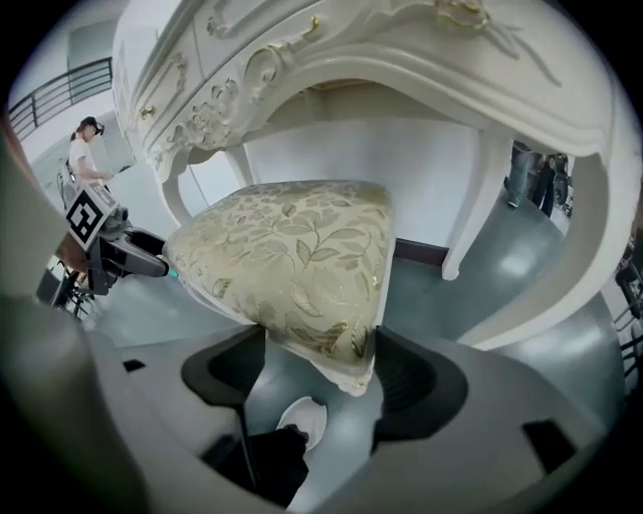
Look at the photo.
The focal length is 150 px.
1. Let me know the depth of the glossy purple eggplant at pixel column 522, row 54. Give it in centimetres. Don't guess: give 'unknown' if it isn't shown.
unknown
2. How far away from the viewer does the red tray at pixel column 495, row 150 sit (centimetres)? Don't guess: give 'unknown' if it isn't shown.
unknown
